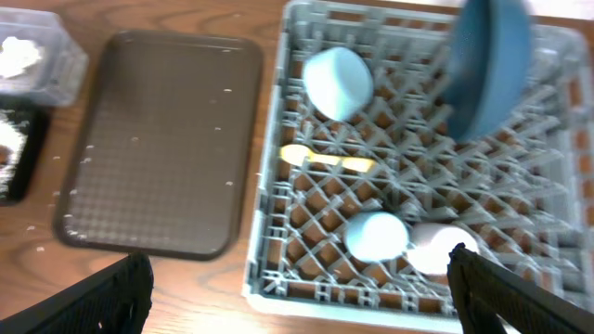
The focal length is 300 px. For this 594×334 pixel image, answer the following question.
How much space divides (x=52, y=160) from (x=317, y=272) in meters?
0.492

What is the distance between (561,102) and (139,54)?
75.4 cm

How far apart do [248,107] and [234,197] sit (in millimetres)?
165

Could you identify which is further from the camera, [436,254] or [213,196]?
[213,196]

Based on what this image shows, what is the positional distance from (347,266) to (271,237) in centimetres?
12.8

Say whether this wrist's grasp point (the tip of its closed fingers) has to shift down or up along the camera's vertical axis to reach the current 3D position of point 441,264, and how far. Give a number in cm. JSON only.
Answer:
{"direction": "down", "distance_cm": 9.9}

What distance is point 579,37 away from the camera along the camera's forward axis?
48.6cm

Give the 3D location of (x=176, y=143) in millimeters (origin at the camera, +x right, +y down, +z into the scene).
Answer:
(-206, -39, 529)

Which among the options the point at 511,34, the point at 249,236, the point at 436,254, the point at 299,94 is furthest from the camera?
the point at 299,94

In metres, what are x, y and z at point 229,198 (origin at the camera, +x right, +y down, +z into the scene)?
(-0.108, 0.055, 0.504)

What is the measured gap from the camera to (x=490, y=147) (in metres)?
0.529

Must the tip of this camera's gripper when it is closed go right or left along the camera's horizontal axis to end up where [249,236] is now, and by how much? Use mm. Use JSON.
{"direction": "left", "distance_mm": 73}

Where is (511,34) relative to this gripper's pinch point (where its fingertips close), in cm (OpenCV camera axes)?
(22.6, -17.0, 21.5)

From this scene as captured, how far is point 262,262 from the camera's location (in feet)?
1.530

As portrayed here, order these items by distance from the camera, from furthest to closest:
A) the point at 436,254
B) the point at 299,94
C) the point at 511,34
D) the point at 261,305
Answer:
1. the point at 299,94
2. the point at 261,305
3. the point at 436,254
4. the point at 511,34

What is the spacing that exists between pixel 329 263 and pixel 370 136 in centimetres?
22.7

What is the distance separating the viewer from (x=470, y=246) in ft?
1.276

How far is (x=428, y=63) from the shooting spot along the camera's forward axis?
577 mm

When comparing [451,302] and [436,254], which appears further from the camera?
[451,302]

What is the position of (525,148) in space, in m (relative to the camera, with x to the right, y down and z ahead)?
(0.405, -0.029, 0.521)

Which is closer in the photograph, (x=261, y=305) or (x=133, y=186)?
(x=261, y=305)

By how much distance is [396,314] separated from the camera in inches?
17.35

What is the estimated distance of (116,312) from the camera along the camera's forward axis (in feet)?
0.263

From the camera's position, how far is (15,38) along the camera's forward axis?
52.3 cm

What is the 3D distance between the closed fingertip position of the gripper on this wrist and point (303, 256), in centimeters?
39.7

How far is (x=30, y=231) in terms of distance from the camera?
1.595 feet

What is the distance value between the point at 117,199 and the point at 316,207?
0.333 meters
